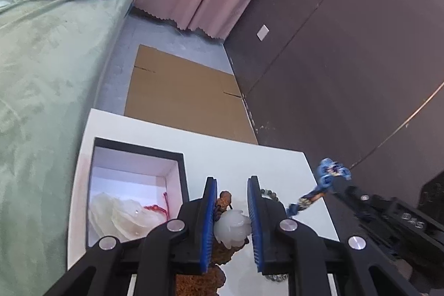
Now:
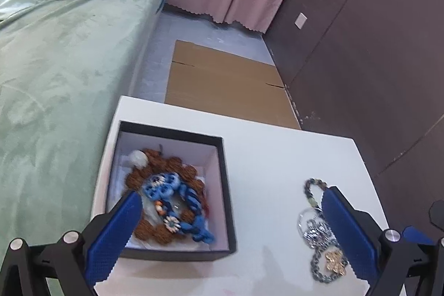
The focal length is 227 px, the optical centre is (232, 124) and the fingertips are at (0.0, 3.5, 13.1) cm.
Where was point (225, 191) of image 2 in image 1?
[184, 201]
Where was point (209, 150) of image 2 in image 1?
[171, 164]
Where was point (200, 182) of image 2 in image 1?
[163, 192]
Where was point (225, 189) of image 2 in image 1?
[184, 199]
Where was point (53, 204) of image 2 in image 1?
[33, 211]
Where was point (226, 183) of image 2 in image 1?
[185, 193]
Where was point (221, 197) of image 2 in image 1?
[181, 206]
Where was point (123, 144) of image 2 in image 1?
[96, 157]
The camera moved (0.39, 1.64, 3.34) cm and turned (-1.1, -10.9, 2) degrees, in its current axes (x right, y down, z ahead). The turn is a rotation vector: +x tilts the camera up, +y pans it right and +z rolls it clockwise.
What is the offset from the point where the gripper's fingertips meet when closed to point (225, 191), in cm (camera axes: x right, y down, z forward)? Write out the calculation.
In image 1: (184, 201)
Lens distortion: small
With the camera's turn undone = (184, 201) rotated by (1.1, 10.9, -2) degrees = (231, 195)
Shift in x = 231 - 225 = 6 px, too small to triangulate
Depth by eye: about 19.8 cm
Right of the camera: about -0.6 cm
Down from the camera: about 6.0 cm
From the fingertips = (right, down, depth) - fingertips = (-0.6, 6.0, 19.8) - (0.0, 3.5, 13.1) = (-0.6, 2.5, 6.7) cm
Would closing now pinch that exact spot? no
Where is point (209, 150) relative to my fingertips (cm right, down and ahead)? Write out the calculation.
In image 1: (171, 164)
Lens distortion: small
With the camera's turn undone = (171, 164) rotated by (1.1, 10.9, -2) degrees = (217, 160)
Shift in y = 160 - 150 = 10 px
Pixels from centre = 160 - 124 = 36 px
Depth = (focal length * move down - pixels from centre * move ahead) / shift = (227 * 1.64 - 36 * 3.34) / 10 = (372.28 - 120.24) / 10 = 252.04 / 10 = 25.2 cm
Right of the camera = (x - centre x) * depth / focal length = (209 - 232) * 25.2 / 227 = -2.6 cm
Down from the camera = (y - centre y) * depth / focal length = (150 - 124) * 25.2 / 227 = 2.9 cm
From the fingertips = (right, down, depth) - fingertips = (-2.6, 2.9, 25.2) - (0.0, 3.5, 13.1) = (-2.6, -0.6, 12.1) cm
Would closing now pinch that exact spot? no
